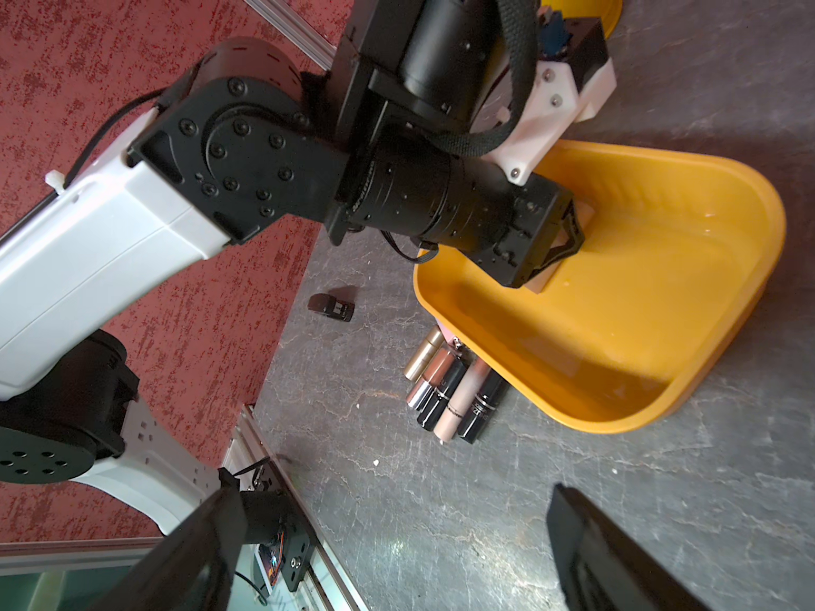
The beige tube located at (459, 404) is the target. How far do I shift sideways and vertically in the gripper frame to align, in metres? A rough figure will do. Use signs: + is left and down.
-0.06, 0.14
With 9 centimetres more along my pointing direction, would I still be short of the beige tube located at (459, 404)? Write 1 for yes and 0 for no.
1
